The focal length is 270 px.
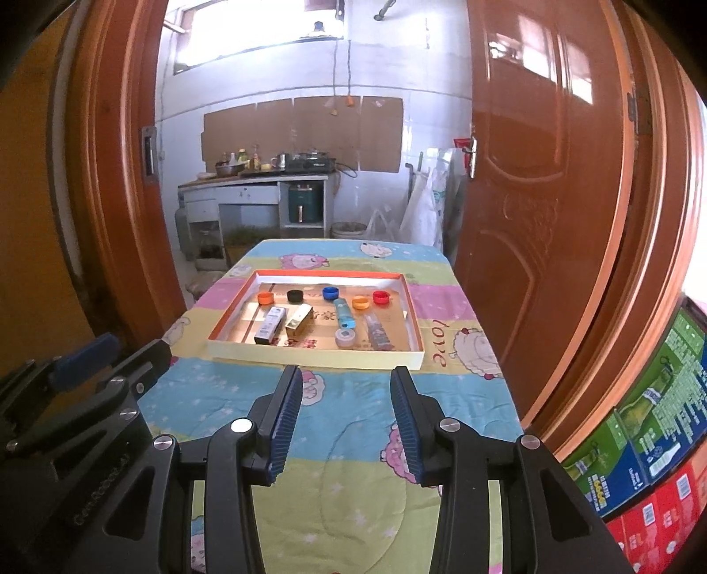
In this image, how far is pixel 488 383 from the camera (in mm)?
328

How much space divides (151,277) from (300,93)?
7.169 ft

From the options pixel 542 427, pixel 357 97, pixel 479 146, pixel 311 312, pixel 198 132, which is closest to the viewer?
pixel 311 312

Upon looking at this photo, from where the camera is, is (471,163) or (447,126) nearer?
(471,163)

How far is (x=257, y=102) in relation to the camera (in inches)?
70.52

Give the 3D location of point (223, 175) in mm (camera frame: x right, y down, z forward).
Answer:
(-937, -954, 1741)

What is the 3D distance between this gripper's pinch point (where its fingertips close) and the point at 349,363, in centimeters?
22.5

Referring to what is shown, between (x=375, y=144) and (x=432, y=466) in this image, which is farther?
(x=375, y=144)

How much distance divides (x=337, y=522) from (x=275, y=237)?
2.019m

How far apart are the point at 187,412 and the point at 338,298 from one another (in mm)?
324

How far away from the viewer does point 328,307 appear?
1.541ft

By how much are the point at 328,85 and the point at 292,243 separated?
184.7 cm

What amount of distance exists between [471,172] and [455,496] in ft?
4.002

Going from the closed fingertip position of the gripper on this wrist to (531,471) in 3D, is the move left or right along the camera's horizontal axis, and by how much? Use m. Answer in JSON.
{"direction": "right", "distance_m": 0.049}

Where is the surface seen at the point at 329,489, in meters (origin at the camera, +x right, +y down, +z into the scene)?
(-0.017, 0.177, 0.214)

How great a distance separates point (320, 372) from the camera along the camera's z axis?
1.142 ft

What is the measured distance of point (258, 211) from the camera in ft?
6.819

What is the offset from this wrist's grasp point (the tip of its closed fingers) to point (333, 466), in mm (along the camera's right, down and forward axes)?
(-16, 127, 107)

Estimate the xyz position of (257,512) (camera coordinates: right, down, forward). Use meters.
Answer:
(-0.084, 0.194, 0.185)

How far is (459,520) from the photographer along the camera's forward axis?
42 mm

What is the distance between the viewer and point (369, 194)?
2.136m

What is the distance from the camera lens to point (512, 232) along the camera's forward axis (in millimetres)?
713

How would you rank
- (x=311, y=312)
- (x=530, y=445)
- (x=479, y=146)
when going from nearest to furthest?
(x=530, y=445)
(x=311, y=312)
(x=479, y=146)

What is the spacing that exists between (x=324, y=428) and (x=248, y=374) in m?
0.131

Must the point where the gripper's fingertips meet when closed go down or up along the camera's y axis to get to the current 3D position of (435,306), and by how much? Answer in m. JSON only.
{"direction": "up", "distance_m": 0.028}

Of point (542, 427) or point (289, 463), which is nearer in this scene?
point (289, 463)

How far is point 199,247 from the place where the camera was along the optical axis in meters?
2.072
